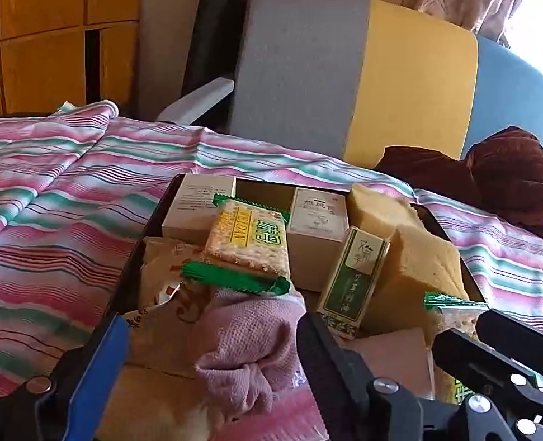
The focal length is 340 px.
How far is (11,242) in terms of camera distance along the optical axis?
27.0 centimetres

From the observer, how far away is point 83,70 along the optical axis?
3.075 ft

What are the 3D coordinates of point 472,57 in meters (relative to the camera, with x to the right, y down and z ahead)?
(0.673, -0.513, 0.881)

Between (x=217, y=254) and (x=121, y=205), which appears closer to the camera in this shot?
(x=217, y=254)

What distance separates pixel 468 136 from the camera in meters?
0.950

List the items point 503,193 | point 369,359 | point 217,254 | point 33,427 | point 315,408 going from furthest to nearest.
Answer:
point 503,193
point 369,359
point 217,254
point 315,408
point 33,427

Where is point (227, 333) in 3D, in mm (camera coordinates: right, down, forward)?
(-19, 52, 150)

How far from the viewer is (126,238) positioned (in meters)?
0.310

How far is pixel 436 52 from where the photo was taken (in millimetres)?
895

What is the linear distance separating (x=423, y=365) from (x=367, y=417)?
14.1 cm

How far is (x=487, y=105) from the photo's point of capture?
91.0 centimetres

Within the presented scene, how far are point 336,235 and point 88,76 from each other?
1106 mm

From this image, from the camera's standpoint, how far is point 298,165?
19.75 inches

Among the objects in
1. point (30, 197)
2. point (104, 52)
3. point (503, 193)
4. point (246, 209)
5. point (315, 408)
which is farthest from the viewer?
point (104, 52)

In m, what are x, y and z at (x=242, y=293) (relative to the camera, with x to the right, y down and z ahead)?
(-0.015, 0.040, 0.186)

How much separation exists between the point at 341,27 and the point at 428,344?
99.0 cm

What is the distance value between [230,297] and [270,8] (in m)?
1.034

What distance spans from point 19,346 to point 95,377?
0.575 ft

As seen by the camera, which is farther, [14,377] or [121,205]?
[121,205]

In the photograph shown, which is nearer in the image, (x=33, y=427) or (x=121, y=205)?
(x=33, y=427)

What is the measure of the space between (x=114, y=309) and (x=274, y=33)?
39.43 inches

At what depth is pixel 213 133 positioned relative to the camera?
0.565 meters

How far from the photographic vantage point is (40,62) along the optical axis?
73.3cm
